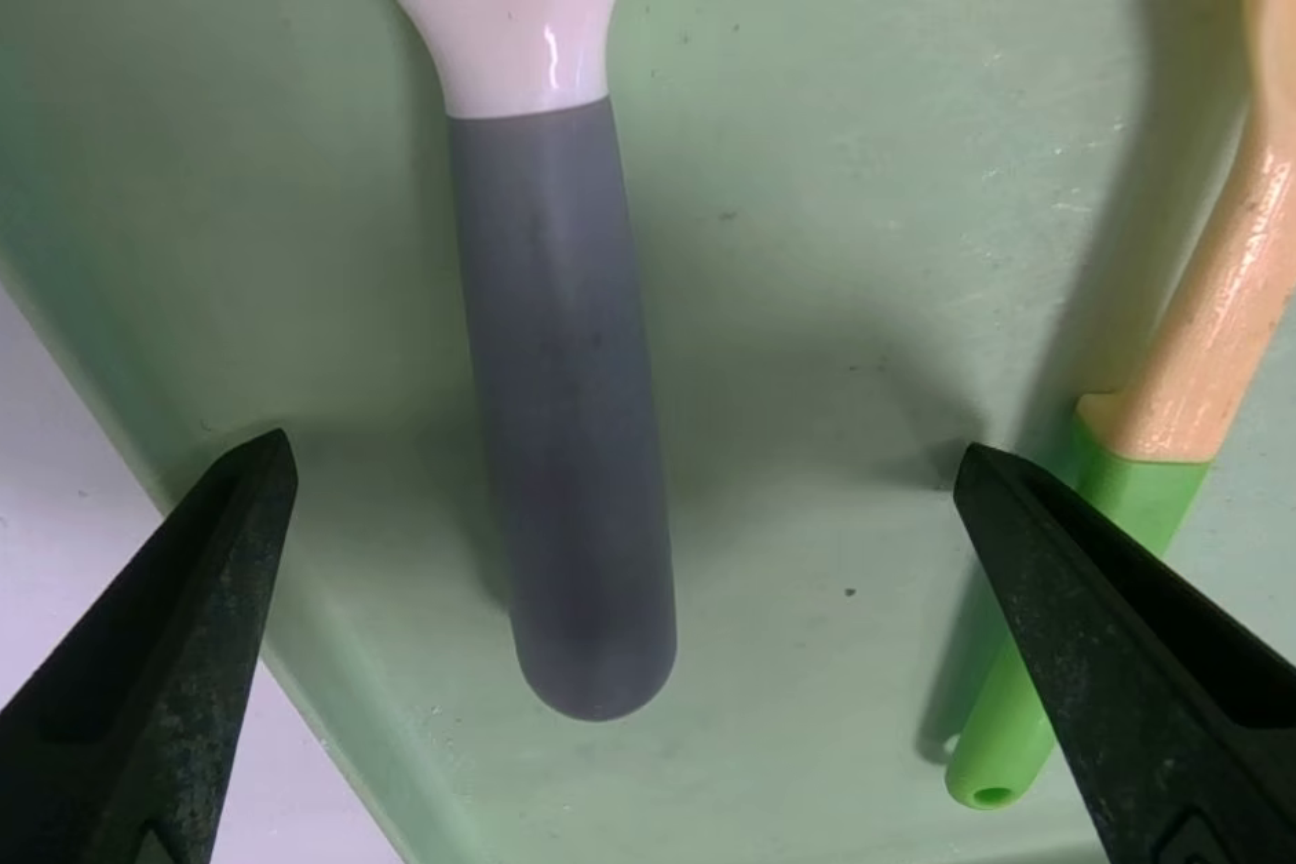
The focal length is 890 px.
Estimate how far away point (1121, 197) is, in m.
0.11
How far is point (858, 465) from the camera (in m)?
0.13
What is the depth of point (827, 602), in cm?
14.3
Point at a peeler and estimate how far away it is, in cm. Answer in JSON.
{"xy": [565, 414], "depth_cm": 10.6}
